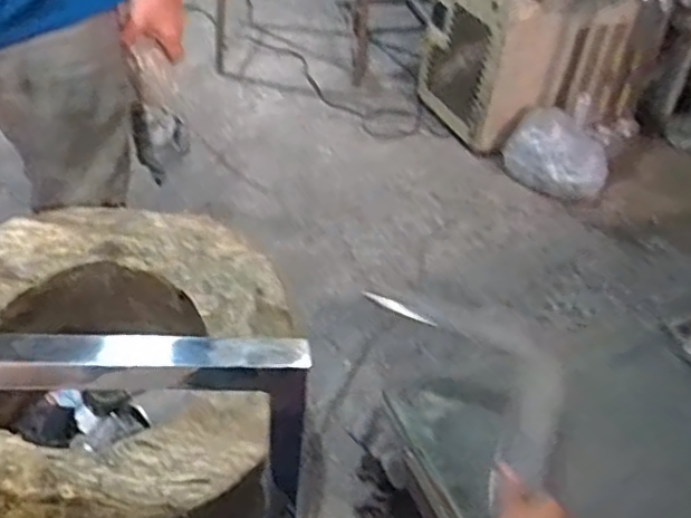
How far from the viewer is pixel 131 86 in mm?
1063

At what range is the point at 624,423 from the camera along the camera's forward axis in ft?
3.773

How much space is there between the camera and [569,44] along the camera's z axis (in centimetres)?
178.0

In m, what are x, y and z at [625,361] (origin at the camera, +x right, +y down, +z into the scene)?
(0.460, 0.168, 1.206)

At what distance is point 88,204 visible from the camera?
1111 millimetres

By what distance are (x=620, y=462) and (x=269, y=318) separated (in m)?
0.584

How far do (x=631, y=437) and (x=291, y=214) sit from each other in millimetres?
930

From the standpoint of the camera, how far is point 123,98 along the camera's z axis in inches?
41.21

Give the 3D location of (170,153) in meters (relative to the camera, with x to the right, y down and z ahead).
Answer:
(-0.282, -0.170, 1.144)

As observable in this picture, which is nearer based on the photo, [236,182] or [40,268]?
[40,268]

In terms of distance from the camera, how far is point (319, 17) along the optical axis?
2.592 meters

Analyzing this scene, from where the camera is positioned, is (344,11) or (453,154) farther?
(344,11)

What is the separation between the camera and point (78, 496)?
0.759 meters

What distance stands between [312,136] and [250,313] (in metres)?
1.079

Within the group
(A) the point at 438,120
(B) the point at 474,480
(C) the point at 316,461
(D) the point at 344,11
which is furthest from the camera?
(D) the point at 344,11

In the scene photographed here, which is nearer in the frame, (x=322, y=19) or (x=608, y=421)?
(x=608, y=421)

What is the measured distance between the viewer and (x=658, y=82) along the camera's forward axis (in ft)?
6.297

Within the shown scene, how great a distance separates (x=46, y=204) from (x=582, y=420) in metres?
0.919

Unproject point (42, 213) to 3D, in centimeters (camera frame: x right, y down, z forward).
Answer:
(-47.2, -7.1, 110.1)

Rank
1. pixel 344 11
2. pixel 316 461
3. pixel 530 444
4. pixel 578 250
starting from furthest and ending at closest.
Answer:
pixel 344 11 > pixel 578 250 > pixel 316 461 > pixel 530 444

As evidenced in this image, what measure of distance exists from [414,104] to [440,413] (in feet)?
4.185

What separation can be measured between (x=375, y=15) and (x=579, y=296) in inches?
58.03

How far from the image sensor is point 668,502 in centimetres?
108.0
